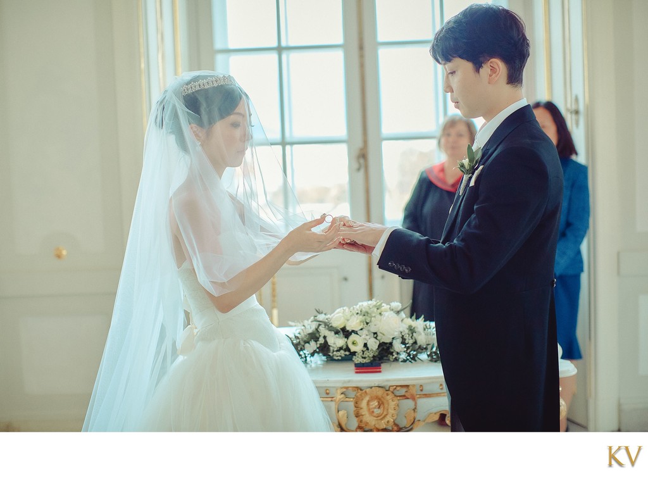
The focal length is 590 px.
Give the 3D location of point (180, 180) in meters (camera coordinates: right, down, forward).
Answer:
(-0.45, -0.19, 1.85)

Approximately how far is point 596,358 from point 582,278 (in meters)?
0.46

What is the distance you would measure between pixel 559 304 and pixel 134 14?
282cm

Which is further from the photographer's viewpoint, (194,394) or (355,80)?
(355,80)

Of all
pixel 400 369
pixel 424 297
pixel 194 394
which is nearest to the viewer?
pixel 194 394

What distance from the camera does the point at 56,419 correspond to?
3.41 metres

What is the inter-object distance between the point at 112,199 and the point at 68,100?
2.01 ft

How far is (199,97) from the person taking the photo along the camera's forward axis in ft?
6.01

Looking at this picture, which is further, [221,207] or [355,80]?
[355,80]

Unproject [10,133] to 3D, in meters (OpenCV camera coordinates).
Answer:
(-1.79, -0.61, 3.36)

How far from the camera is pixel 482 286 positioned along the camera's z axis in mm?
1527

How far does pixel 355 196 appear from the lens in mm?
3795

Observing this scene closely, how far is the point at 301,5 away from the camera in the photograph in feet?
12.3

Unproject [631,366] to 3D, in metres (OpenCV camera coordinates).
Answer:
(1.76, 0.72, 3.36)

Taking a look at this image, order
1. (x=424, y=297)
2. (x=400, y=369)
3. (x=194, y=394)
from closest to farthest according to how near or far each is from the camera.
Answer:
(x=194, y=394), (x=400, y=369), (x=424, y=297)

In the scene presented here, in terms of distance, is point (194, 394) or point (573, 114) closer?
point (194, 394)

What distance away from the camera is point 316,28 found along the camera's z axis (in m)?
3.76

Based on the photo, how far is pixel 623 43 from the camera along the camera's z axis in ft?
10.8

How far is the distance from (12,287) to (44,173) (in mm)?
687

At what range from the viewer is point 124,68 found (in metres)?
3.29

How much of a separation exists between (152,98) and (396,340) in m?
1.99

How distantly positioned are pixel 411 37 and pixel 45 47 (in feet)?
7.18

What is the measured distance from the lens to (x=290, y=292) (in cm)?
377
